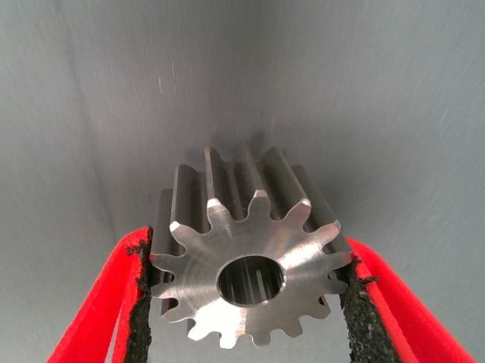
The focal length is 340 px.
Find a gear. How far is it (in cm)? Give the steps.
Location: (249, 246)
Endpoints: (151, 248), (346, 243)
Span in pixels = √((346 − 151)² + (248 − 243)²) = 195 px
Real span ≈ 4.5 cm
Depth = focal length × real span / span in pixels = 340 × 4.5 / 195 = 7.8 cm
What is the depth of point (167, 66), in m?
0.112
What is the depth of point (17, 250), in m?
0.144
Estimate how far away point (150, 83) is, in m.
0.114
